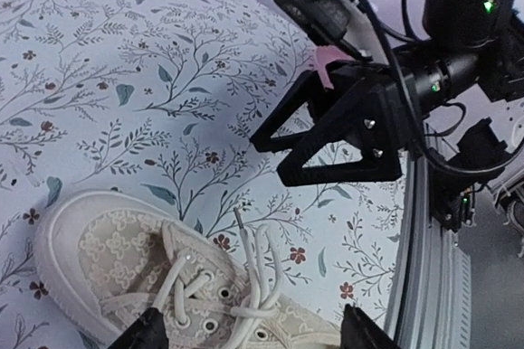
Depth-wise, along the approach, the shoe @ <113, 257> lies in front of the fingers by 61 mm.
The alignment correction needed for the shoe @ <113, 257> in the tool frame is 81 mm left and 30 mm down.
